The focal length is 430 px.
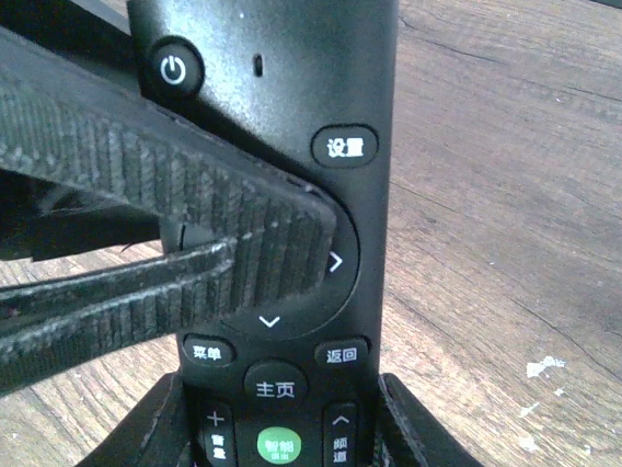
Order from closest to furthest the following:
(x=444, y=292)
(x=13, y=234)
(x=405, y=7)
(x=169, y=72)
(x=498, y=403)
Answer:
1. (x=169, y=72)
2. (x=13, y=234)
3. (x=498, y=403)
4. (x=444, y=292)
5. (x=405, y=7)

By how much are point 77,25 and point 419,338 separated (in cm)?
26.3

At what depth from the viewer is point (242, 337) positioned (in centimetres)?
7.6

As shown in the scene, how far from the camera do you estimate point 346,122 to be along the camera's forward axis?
0.07 m

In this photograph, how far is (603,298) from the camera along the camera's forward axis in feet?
0.90

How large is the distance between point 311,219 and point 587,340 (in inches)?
10.75

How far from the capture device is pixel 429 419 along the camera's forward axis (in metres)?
0.07

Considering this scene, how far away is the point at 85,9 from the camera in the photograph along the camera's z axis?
0.237ft

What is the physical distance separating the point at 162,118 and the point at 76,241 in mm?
55

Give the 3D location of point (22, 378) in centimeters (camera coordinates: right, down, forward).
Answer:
(-4.3, 2.2, 6.1)

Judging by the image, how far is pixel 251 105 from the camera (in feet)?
0.21

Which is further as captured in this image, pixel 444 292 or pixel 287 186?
pixel 444 292

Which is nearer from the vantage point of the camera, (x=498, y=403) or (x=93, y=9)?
(x=93, y=9)

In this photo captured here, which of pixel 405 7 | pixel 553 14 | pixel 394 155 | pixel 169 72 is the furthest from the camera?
pixel 405 7

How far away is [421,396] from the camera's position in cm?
27.1

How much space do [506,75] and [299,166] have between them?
0.35 meters

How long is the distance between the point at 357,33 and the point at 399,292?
0.832 feet

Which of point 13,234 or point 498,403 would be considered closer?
point 13,234

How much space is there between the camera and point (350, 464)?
85 mm

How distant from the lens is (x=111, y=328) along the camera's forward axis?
64 mm

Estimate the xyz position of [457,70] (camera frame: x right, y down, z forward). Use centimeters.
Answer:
(12.2, -13.5, 36.3)

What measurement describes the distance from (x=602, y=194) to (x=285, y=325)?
0.31 m

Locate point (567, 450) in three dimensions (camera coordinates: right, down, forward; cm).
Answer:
(14.8, 12.5, 24.6)
